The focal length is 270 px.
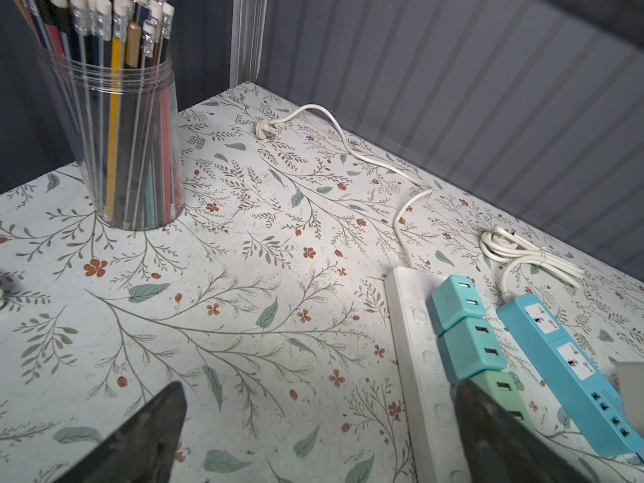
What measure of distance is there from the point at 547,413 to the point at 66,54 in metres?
0.504

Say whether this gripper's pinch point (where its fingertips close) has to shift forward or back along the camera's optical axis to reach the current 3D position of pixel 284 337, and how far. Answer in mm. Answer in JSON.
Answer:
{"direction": "forward", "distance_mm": 162}

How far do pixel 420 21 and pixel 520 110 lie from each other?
22.7 cm

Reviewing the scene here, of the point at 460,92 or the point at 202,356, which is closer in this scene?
the point at 202,356

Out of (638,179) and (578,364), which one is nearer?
(578,364)

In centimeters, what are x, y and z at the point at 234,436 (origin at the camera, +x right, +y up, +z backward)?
(-6.5, -13.4, -19.9)

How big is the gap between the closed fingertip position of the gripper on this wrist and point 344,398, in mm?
166

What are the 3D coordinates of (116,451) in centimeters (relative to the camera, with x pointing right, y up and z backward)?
(-5.0, -4.8, -6.5)

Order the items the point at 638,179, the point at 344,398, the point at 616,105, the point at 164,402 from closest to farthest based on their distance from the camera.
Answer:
the point at 164,402
the point at 344,398
the point at 616,105
the point at 638,179

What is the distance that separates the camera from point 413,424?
231 millimetres

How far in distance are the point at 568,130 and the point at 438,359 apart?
0.484 metres

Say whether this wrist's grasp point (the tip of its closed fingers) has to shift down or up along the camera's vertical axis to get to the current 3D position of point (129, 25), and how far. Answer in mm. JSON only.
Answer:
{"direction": "up", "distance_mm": 179}

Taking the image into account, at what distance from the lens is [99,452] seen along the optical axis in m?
0.065

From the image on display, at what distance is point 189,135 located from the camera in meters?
0.403

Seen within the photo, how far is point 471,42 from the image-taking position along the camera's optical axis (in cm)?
45.5

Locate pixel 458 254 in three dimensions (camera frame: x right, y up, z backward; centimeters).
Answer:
(21.0, -1.9, -41.9)

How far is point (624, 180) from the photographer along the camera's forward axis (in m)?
0.490

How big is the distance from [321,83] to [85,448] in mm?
614

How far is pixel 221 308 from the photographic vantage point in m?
0.255

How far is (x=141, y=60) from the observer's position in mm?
188

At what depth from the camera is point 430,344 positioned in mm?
263

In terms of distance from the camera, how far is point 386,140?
598 millimetres

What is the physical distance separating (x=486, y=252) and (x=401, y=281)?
0.220m

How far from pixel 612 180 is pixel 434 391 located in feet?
1.806

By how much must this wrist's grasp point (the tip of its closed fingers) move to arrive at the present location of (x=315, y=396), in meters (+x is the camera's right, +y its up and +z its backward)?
(-0.004, -0.073, -0.138)

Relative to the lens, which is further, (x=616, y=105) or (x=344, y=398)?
(x=616, y=105)

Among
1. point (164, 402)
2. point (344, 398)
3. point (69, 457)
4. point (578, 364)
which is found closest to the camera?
point (164, 402)
